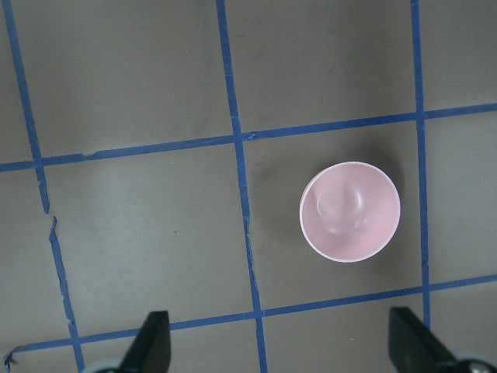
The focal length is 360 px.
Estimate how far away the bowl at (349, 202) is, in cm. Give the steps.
Real size ≈ 12.0 cm
Opposite edges: (350, 162), (350, 262)
Size in the image = 262 - 162 = 100 px
Depth = focal length · real size / size in the image = 360 · 12.0 / 100 = 43.2 cm
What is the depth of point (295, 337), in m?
0.497
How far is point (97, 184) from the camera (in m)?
0.444
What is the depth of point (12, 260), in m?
0.451
